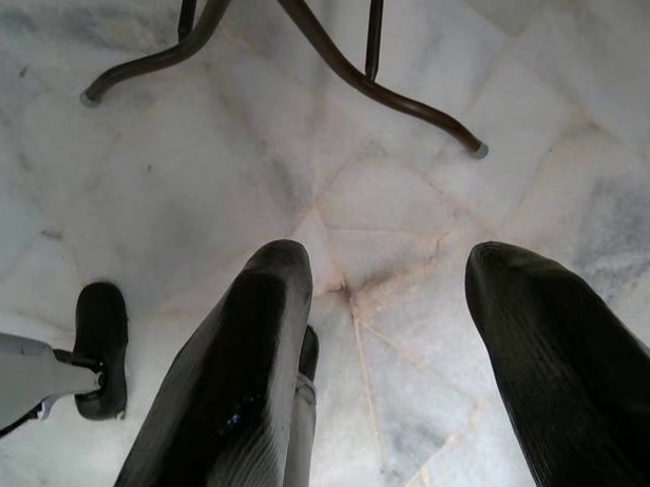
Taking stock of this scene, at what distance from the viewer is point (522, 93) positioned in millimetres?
705

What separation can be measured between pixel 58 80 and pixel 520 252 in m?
0.81

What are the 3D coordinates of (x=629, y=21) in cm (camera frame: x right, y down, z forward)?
(55.9, -40.8, 77.7)

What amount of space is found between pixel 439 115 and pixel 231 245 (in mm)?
361

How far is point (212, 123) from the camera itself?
0.68 metres

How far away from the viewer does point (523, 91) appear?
70.6cm

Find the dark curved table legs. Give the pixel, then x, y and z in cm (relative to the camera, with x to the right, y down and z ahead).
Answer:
(345, 66), at (2.5, -21.6, 51.6)

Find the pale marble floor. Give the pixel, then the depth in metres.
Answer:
(229,188), 0.671 metres

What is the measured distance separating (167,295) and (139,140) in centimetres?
25.2

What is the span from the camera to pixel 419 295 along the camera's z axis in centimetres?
65.4

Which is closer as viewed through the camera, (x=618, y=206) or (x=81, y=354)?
(x=81, y=354)

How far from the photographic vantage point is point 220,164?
0.68m

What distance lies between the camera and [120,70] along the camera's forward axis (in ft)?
1.93

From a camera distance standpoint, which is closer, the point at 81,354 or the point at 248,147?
the point at 81,354

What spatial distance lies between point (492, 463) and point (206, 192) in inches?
23.32

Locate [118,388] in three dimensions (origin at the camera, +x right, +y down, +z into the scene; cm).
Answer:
(-30.1, 21.1, 62.4)

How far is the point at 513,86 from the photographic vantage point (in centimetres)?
70.7

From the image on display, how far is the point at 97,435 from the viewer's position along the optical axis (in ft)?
2.09
